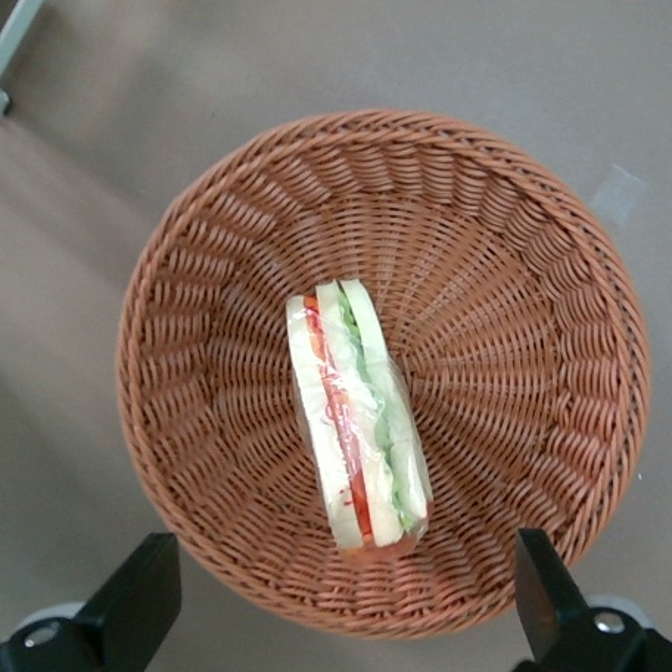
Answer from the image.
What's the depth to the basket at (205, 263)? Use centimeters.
About 33.5 cm from the camera.

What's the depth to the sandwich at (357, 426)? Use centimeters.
About 27.2 cm from the camera.

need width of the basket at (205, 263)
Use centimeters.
About 29.0 cm.

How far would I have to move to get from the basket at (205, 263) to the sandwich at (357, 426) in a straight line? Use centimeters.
I get 14.0 cm.

